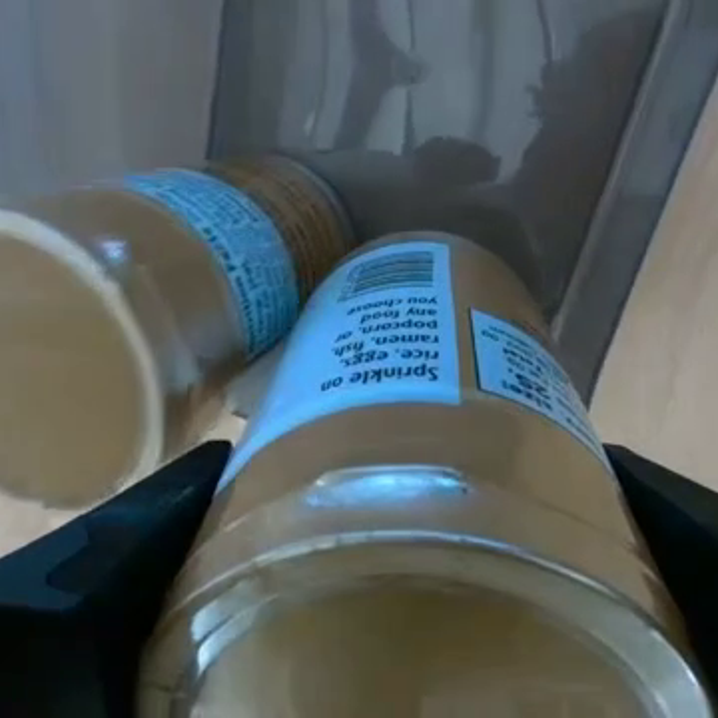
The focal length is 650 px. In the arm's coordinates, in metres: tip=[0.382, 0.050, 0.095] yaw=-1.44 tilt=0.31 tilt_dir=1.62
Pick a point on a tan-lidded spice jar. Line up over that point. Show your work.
Tan-lidded spice jar: pixel (411, 497)
Spot straight below the gripper: (412, 478)
Gap right in the picture ~ 0.009 m
Gap up in the picture ~ 0.021 m (as if seen from straight overhead; perspective puts the point's pixel below the landing spot)
Picture right, in the arm's axes = (cos(yaw), sin(yaw)) = (cos(-1.44), sin(-1.44)) = (0.130, -0.991)
Picture up, in the arm's axes = (-sin(yaw), cos(yaw)) = (0.991, 0.130)
Move = gap right * picture right + gap up * picture up = 0.009 * (0.130, -0.991) + 0.021 * (0.991, 0.130) = (0.022, -0.006) m
Target = tip + move = (0.382, 0.050) + (0.022, -0.006) = (0.404, 0.044) m
Distance to move = sqrt(0.022**2 + (-0.006)**2) = 0.023 m
Lined up already (within 0.02 m)? 0.023 >= 0.02, so no
